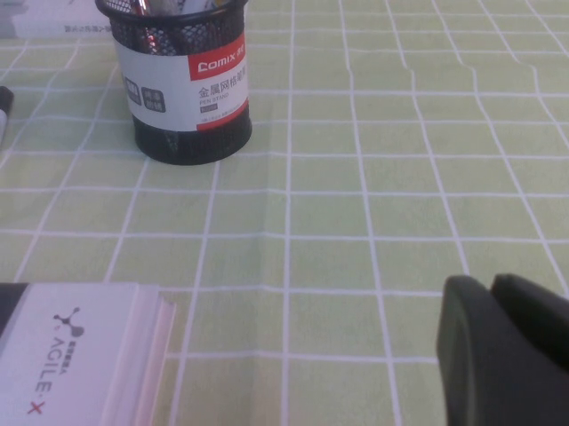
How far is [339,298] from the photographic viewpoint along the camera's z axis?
272 millimetres

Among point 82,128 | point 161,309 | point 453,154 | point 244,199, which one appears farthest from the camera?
point 82,128

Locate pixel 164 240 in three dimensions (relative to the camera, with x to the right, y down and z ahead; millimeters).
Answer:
(-64, 13, 303)

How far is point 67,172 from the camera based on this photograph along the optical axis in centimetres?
34.9

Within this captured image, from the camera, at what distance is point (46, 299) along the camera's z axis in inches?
10.09

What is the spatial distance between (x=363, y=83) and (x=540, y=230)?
7.34 inches

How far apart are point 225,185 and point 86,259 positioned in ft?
0.309

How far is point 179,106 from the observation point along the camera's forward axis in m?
0.325

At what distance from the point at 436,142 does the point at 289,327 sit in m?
0.185

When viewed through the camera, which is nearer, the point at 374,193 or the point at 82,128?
the point at 374,193

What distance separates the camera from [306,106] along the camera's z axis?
0.404m

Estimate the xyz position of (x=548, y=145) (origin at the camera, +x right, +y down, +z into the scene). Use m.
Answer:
(0.183, -0.050, 0.367)

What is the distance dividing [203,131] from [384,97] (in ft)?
0.504

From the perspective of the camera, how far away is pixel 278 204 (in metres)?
0.324

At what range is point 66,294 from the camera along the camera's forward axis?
259 mm

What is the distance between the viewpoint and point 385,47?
0.476 meters

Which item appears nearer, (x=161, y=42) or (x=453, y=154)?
(x=161, y=42)

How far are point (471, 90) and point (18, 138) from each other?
33.6 cm

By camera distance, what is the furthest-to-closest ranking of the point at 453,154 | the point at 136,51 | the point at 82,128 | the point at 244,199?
the point at 82,128 → the point at 453,154 → the point at 244,199 → the point at 136,51

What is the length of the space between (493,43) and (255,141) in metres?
0.254

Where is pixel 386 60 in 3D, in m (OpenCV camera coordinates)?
(0.092, -0.135, 0.458)

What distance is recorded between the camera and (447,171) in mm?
346

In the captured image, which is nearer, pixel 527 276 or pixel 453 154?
pixel 527 276
